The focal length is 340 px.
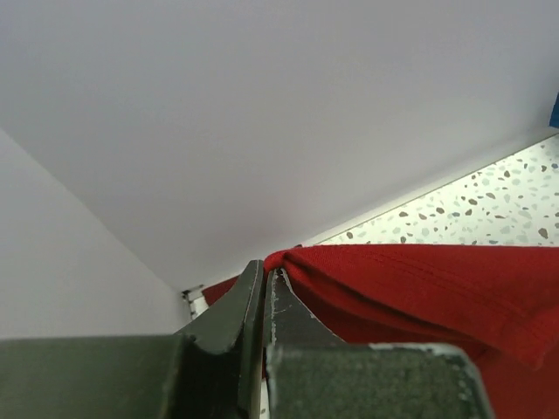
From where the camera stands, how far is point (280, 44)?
47.6 centimetres

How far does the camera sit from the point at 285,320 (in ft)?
0.274

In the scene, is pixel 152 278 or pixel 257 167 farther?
pixel 152 278

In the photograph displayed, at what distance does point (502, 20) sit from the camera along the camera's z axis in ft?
1.868

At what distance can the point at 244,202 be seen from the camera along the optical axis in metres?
0.659

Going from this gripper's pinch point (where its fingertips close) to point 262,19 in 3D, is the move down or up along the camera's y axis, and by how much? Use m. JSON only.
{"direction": "up", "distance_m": 0.279}

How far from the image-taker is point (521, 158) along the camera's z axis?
2.533 ft

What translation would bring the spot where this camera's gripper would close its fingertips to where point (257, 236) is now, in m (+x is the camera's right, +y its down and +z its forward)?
(-0.052, 0.027, 0.591)

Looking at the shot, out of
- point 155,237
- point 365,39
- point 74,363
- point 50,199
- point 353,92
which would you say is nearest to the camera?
point 74,363

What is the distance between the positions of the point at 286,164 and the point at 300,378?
60.6 centimetres

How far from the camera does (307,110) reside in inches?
22.20

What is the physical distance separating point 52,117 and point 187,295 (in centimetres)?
47.9

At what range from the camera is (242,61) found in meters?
0.474

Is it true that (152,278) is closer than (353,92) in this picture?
No

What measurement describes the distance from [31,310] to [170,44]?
348 mm

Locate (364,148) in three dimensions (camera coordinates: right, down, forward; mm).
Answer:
(156, -124, 666)

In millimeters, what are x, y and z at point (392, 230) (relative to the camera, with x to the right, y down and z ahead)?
(235, 41, 745)

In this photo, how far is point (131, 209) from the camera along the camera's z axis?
58.1 centimetres

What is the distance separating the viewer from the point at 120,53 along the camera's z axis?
1.362 feet

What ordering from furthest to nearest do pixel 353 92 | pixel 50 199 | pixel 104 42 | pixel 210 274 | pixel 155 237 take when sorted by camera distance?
pixel 210 274, pixel 155 237, pixel 353 92, pixel 50 199, pixel 104 42

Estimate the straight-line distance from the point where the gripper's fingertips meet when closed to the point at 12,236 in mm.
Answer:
369

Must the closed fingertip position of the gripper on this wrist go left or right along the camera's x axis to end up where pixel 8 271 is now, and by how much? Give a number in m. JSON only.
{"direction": "left", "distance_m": 0.278}

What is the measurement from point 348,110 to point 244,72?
0.202 metres

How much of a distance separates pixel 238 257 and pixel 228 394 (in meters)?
0.724

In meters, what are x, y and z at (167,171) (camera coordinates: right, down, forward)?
(-0.192, -0.067, 0.555)

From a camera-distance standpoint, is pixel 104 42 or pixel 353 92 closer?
pixel 104 42

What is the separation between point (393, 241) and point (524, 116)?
1.363ft
